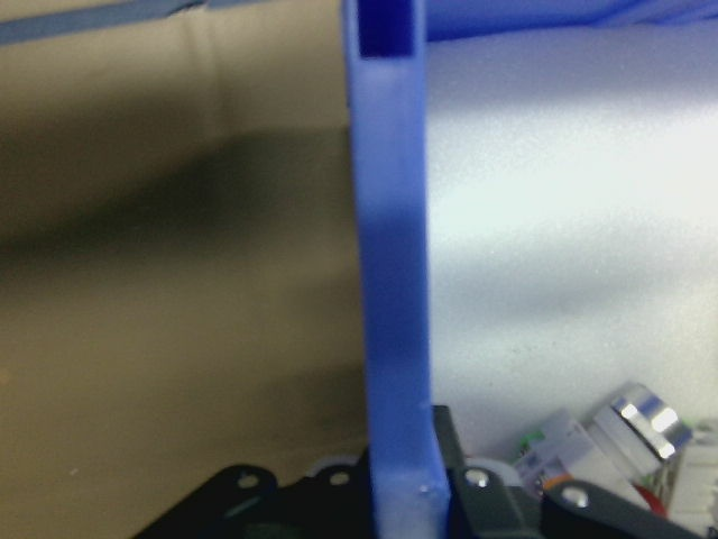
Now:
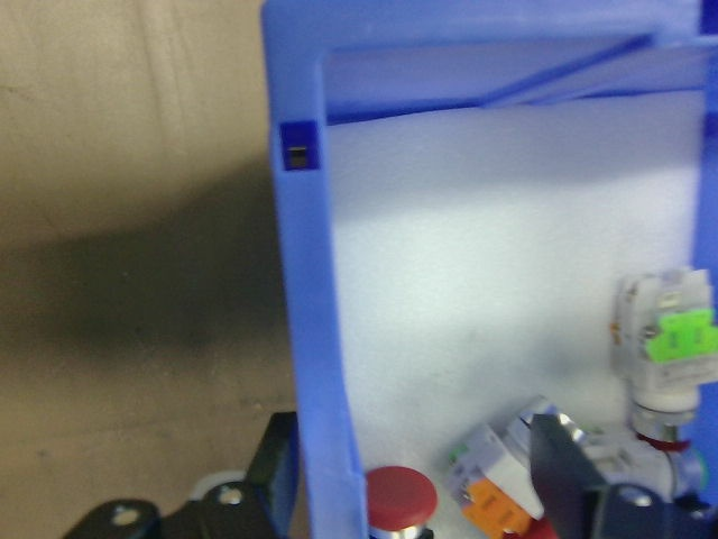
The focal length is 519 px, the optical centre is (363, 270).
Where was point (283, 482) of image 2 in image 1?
on the gripper
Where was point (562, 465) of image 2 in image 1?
on the gripper
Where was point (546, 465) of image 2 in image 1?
on the gripper
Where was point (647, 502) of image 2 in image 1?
on the gripper
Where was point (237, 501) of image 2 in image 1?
on the gripper
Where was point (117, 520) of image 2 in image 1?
on the gripper
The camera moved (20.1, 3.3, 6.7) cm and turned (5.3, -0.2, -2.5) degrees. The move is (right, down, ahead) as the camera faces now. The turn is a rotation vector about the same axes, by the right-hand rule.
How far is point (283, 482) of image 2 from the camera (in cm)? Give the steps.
In image 1: it moves with the camera, so can't triangulate
Depth by eye ~ 12.4 cm
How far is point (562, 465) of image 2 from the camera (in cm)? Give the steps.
In image 1: it moves with the camera, so can't triangulate
Depth by eye ~ 12.0 cm
